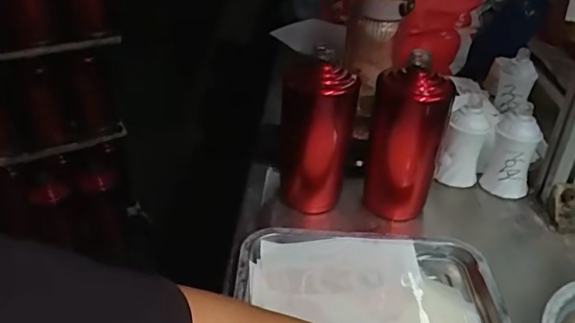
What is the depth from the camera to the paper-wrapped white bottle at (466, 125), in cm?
67.1
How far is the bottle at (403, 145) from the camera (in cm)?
59.3
